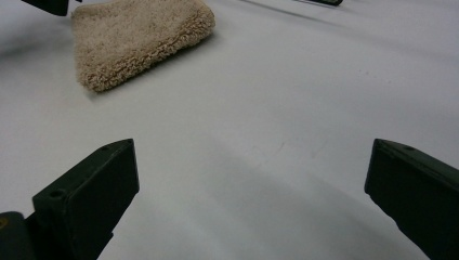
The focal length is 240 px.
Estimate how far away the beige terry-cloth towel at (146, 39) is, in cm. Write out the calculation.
Physical span ≈ 12.9 cm
Endpoints: (75, 51), (211, 29)
Span in the image = √((211 − 75)² + (51 − 29)²) = 138 px
Depth = focal length × physical span / span in the image = 240 × 12.9 / 138 = 22.4 cm
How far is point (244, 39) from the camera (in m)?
0.208
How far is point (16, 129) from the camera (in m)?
0.199
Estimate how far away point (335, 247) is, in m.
0.107
